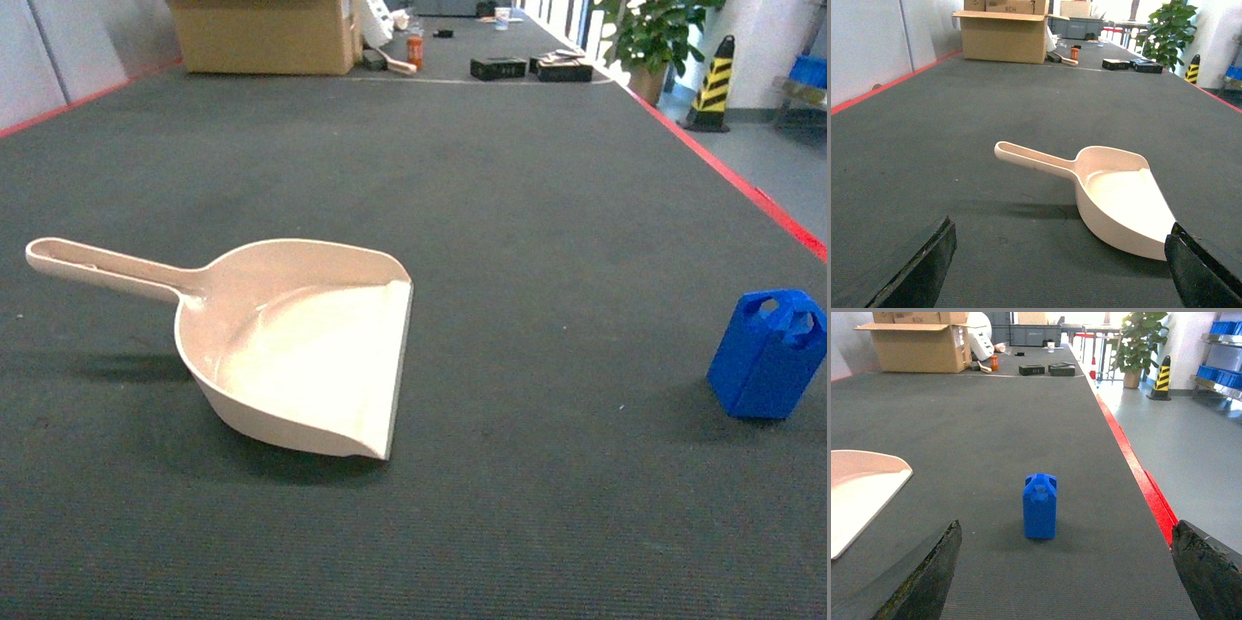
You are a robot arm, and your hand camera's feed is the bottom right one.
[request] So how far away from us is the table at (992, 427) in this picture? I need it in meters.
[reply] 0.777
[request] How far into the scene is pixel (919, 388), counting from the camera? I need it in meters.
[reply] 1.173
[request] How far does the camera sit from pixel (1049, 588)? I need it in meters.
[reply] 0.310
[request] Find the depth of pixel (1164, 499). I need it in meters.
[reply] 0.465
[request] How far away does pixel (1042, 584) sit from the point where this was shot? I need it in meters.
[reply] 0.314
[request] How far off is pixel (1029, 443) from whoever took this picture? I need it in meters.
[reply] 0.677
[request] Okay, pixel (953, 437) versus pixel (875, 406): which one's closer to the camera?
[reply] pixel (953, 437)
